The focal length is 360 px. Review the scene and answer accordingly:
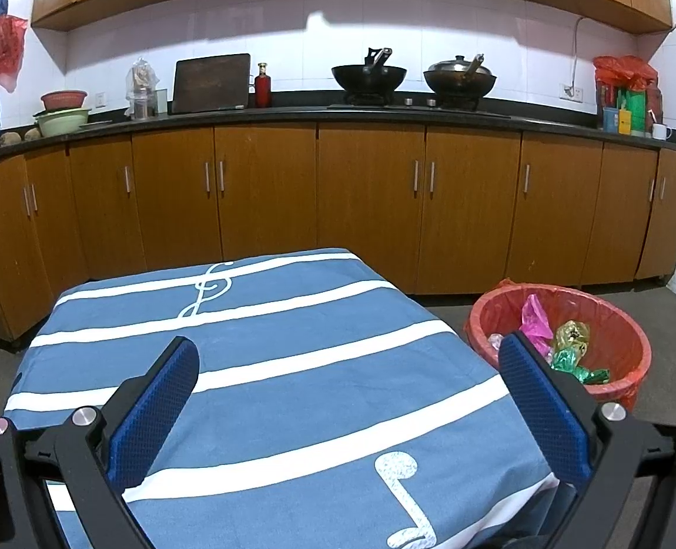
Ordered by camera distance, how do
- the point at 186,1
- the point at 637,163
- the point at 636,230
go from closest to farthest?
the point at 637,163, the point at 636,230, the point at 186,1

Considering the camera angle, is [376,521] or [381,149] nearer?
[376,521]

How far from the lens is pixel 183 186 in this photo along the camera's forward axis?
1.27 meters

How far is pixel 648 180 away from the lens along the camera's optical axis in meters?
1.16

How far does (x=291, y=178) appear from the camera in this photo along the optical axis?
125.2 centimetres

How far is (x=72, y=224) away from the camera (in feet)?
4.31

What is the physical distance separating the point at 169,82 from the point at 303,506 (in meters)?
2.02

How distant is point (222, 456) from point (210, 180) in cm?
117.2

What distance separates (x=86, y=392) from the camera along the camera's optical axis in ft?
1.03

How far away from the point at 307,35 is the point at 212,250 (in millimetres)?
1136

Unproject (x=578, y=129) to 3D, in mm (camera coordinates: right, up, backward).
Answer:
(946, 546, -1108)

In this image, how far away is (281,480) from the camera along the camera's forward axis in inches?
9.97

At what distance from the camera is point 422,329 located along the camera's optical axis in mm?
451

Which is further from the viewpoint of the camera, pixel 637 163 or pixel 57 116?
pixel 57 116

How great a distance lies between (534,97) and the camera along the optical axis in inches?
61.15

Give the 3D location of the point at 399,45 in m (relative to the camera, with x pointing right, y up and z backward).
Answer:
(0.298, 1.113, -1.498)

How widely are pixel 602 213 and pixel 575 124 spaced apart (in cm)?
68.4

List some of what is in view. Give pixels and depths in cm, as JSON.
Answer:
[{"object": "striped desk", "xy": [257, 381], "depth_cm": 36.5}, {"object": "trash", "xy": [566, 342], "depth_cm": 50.9}, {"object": "red basket", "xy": [622, 331], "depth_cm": 42.8}]
